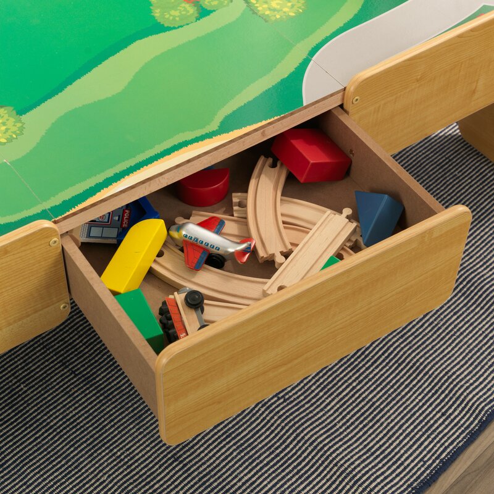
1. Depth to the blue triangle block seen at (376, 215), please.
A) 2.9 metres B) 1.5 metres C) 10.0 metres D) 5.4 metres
B
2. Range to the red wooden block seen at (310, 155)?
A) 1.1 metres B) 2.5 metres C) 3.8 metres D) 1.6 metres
D
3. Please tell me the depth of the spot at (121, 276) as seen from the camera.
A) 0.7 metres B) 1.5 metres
B
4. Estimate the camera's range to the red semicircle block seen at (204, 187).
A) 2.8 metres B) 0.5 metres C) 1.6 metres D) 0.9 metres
C
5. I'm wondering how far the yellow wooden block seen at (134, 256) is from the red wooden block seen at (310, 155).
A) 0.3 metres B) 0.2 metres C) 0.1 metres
A
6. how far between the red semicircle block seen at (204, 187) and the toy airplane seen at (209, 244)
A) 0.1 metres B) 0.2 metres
A
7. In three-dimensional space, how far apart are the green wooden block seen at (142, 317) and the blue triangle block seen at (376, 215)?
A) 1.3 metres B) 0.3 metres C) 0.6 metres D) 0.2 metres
B
